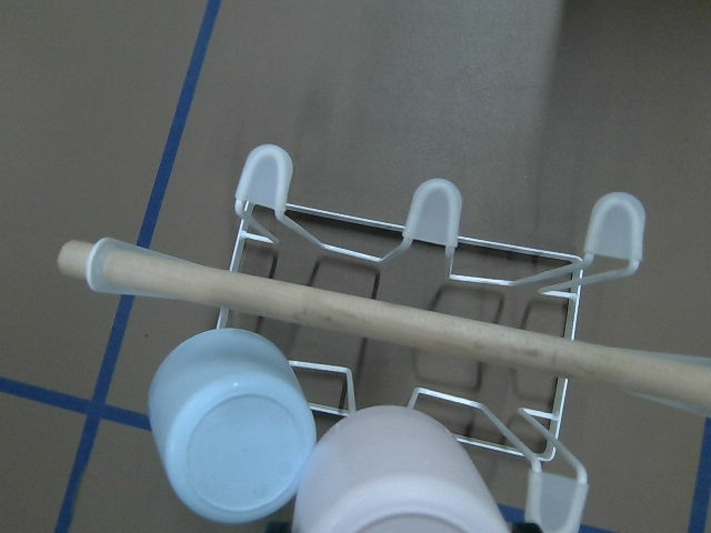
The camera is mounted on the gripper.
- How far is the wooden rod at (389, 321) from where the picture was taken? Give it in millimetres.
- 177 mm
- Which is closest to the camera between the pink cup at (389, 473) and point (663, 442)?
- the pink cup at (389, 473)
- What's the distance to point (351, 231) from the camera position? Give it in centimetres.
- 35.7 cm
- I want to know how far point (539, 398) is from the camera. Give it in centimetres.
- 33.8 cm
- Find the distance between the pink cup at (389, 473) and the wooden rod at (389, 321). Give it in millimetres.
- 49 mm
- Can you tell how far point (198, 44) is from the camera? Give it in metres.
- 0.382 m
